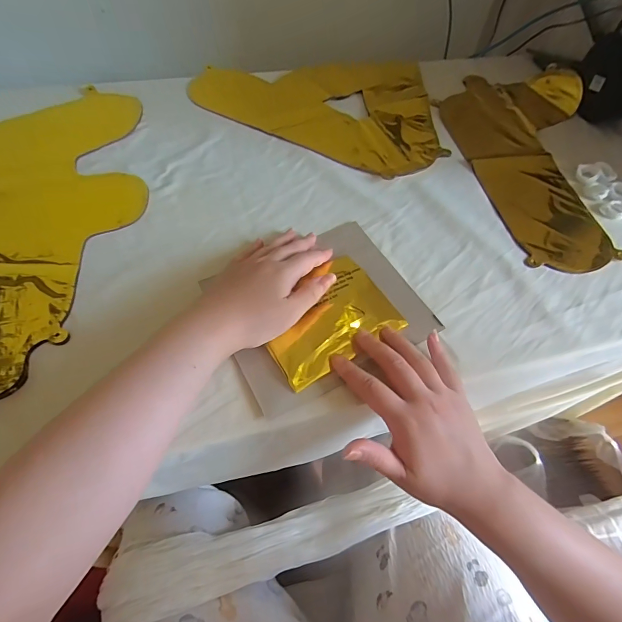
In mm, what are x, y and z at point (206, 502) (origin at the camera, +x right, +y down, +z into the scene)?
(-144, 263, 525)

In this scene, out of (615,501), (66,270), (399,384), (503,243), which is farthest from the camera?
(615,501)

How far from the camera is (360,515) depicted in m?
0.48

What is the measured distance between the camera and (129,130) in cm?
52.1

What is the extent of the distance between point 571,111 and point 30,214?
0.78 metres

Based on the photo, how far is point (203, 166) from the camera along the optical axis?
488 millimetres

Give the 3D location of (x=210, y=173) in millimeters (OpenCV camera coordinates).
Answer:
(-127, -174, 483)

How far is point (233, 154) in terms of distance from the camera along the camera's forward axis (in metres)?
0.50

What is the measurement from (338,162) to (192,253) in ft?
0.76

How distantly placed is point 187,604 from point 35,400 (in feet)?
0.93

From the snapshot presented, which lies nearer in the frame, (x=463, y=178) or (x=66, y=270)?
(x=66, y=270)

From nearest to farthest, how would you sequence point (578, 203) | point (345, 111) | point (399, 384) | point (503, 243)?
point (399, 384)
point (503, 243)
point (578, 203)
point (345, 111)

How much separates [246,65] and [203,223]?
572mm

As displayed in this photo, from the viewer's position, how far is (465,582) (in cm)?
42.8

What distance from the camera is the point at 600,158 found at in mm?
553

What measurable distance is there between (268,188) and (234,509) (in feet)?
1.49

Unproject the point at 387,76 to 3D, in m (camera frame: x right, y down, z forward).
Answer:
(0.126, -0.389, 0.633)

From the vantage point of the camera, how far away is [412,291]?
39.8cm

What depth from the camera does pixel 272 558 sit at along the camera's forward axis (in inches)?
17.96

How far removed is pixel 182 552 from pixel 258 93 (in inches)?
24.85

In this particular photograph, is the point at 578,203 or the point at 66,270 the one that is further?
the point at 578,203

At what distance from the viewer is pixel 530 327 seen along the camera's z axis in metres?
0.39
